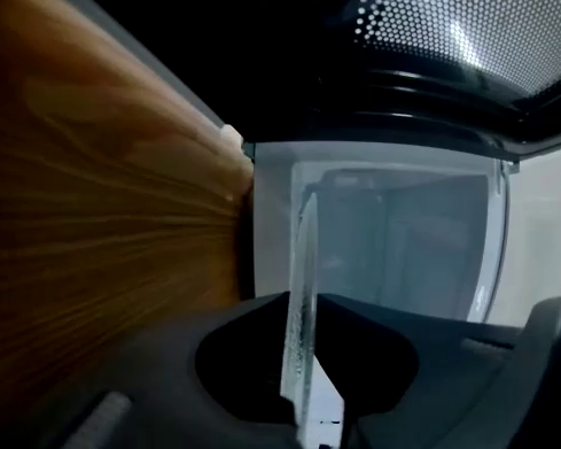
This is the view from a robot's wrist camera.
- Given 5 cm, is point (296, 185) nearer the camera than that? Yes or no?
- No
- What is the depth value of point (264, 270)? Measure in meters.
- 0.128 m
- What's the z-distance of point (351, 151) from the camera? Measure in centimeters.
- 10.5 cm
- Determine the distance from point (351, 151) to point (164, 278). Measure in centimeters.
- 13.3 cm
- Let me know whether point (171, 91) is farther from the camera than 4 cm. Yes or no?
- Yes
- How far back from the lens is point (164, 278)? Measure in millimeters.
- 78 mm
